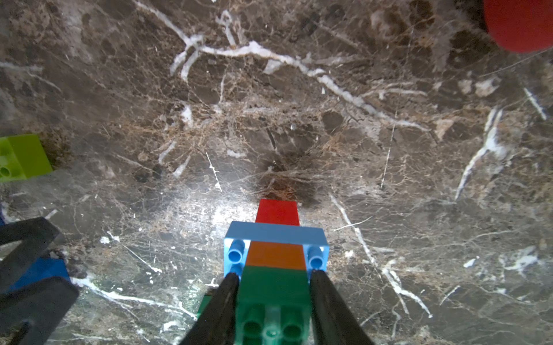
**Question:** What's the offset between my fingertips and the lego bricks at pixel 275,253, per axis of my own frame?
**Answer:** left by 1 mm; up by 3 mm; forward by 14 mm

